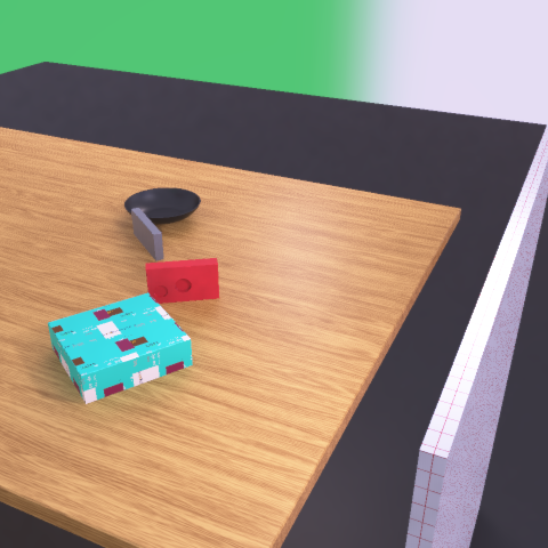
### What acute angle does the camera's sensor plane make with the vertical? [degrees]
30

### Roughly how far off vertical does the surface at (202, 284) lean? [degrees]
0

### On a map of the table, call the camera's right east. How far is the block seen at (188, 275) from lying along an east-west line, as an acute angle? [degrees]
9

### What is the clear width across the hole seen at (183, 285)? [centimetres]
2.8

